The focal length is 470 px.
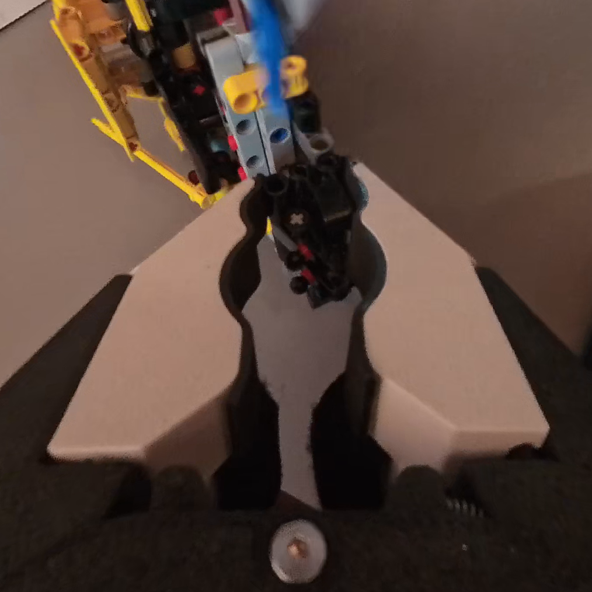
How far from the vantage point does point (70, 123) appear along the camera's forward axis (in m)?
0.267

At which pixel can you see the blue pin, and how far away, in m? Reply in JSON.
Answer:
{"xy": [269, 39], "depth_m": 0.089}

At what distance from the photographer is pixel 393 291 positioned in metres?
0.091

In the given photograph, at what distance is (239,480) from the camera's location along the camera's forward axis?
166 millimetres

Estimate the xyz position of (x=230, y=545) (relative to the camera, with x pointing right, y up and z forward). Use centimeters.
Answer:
(-0.7, -2.6, 5.5)

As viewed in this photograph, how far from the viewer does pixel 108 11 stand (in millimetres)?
148

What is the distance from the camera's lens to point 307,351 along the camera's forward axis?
183 millimetres

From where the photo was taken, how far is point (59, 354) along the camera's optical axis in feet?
0.264

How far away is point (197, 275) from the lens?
0.095m

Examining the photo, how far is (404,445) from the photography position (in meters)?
0.073

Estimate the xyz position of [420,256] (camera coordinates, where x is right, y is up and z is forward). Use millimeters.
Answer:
(26, 9, 98)
